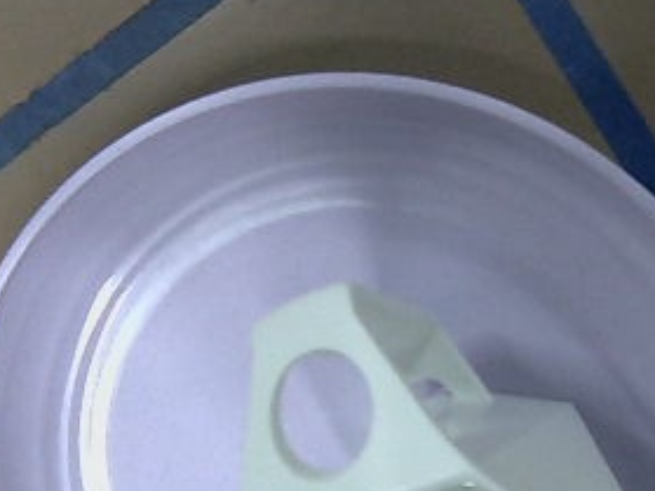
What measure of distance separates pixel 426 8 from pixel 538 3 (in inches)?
1.04

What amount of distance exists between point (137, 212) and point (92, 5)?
0.171ft

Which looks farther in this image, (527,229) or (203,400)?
(203,400)

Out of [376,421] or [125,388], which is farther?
[125,388]

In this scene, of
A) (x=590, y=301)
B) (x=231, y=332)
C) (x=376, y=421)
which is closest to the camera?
(x=376, y=421)

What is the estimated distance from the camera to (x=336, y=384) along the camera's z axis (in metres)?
0.273

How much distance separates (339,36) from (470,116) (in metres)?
0.045

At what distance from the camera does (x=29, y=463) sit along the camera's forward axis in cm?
28.3

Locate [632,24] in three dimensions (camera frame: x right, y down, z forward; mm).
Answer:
(70, -51, 250)

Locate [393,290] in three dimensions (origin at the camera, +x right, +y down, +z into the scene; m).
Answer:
(0.016, 0.011, 0.266)

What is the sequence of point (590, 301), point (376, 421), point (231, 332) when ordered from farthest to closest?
point (231, 332), point (590, 301), point (376, 421)

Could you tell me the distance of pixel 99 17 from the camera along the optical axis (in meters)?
0.279

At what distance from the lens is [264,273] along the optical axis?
0.272 meters

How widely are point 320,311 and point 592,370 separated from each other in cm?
6.7

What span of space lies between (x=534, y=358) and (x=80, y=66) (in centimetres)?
13.2

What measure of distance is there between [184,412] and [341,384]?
42 mm

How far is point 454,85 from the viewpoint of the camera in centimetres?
26.2

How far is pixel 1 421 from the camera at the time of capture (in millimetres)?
278

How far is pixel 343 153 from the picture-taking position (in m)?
0.256

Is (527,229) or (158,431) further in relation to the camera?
(158,431)

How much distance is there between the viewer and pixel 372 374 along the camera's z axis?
0.646 feet

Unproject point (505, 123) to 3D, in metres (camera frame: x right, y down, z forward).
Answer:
(0.038, -0.026, 0.235)

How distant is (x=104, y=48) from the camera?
28.0 centimetres
